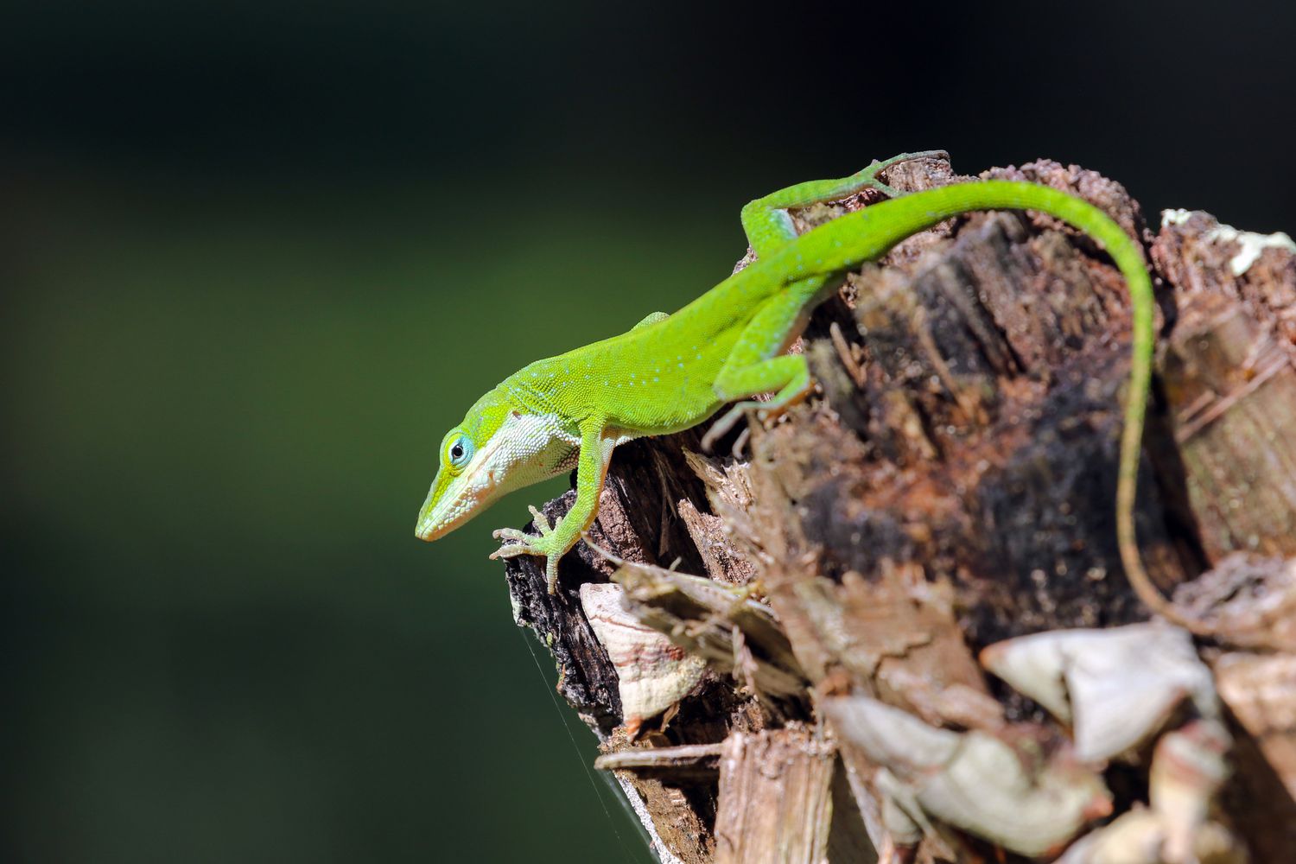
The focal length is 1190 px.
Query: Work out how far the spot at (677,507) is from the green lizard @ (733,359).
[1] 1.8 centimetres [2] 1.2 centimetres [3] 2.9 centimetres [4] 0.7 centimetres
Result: 3
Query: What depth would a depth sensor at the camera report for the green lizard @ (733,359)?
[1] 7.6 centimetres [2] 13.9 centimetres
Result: 2
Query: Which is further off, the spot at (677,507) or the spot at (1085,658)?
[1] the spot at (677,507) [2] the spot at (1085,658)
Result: 1
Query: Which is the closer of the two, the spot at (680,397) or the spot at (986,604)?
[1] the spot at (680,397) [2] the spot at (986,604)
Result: 2
